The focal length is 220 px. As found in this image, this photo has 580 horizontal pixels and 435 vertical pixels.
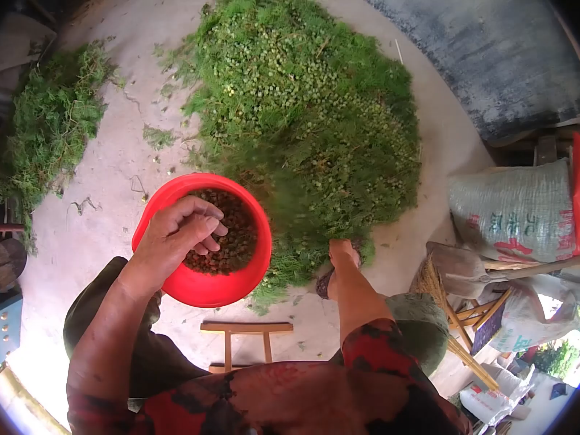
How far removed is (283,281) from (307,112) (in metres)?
0.544

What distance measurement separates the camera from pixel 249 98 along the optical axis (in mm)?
605

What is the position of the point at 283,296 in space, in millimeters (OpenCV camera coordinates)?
(-21, 261, 711)

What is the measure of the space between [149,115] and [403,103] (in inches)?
37.69

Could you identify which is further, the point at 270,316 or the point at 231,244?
the point at 270,316

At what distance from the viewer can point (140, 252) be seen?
0.607ft

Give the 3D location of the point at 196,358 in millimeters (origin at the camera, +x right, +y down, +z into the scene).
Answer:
(-365, 563, 699)

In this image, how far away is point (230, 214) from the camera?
542mm

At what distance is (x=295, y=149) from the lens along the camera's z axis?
624mm

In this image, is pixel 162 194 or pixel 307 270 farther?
pixel 307 270

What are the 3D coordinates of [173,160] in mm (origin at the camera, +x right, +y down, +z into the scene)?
(-363, -176, 613)

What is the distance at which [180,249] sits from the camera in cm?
21.3

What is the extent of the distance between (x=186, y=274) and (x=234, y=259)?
13.3cm

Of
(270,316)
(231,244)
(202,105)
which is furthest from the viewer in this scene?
(270,316)

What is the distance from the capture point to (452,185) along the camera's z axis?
82.9 centimetres

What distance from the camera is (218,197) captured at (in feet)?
1.702

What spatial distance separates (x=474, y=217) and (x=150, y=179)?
1.226m

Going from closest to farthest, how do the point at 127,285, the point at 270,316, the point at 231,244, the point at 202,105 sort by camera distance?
the point at 127,285 → the point at 231,244 → the point at 202,105 → the point at 270,316

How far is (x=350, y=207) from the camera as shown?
2.291ft

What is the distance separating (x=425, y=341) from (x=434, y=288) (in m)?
0.592

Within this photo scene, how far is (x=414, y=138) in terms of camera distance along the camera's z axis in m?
0.778

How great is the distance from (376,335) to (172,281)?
18.21 inches
